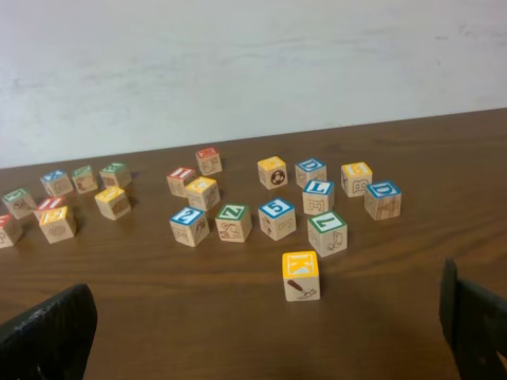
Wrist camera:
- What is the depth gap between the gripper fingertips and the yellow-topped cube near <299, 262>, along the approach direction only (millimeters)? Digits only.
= 173
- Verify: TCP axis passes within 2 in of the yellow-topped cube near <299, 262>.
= No
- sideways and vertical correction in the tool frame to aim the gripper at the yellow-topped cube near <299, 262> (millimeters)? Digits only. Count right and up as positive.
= [32, -111]
